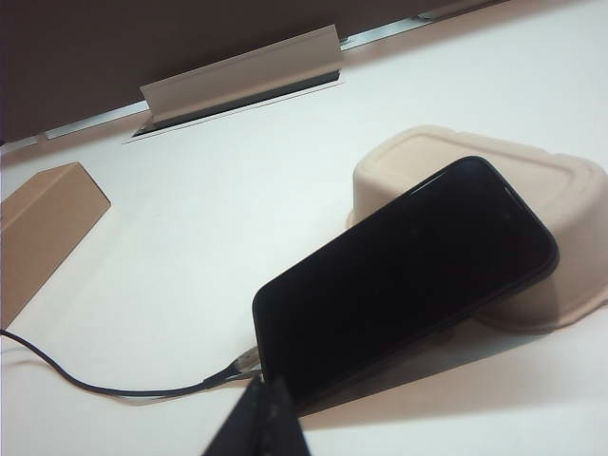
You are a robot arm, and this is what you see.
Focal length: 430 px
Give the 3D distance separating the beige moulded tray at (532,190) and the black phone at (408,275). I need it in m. 0.085
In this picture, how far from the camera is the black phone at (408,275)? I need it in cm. 22.3
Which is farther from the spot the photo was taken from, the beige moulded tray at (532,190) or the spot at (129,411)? spot at (129,411)
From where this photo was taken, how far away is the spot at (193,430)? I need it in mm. 248
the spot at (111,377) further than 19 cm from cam yep
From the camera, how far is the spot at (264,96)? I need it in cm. 70.1
